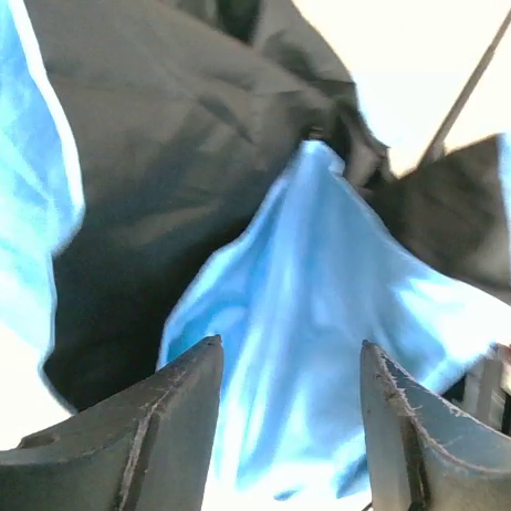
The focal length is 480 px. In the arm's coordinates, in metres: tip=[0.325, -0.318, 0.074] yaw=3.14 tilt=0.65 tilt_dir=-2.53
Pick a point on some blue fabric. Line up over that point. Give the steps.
Blue fabric: pixel (314, 287)
Going straight down, the gripper lands at: (248, 301)
Offset right in the image ≈ 0.022 m
Offset up in the image ≈ 0.004 m
Image right, in the arm's axes = (cos(yaw), sin(yaw)) = (cos(3.14), sin(3.14)) = (-1.000, 0.002)
Image up, in the arm's axes = (-sin(yaw), cos(yaw)) = (-0.002, -1.000)
Move = offset right × image right + offset up × image up = 0.022 × (-1.000, 0.002) + 0.004 × (-0.002, -1.000) = (-0.022, -0.004) m
Target = tip + move = (0.325, -0.318) + (-0.022, -0.004) = (0.303, -0.322) m
Distance to move = √((-0.022)² + (-0.004)²) = 0.022 m
Lined up to begin with (within 0.02 m)? 0.022 ≥ 0.02, so no
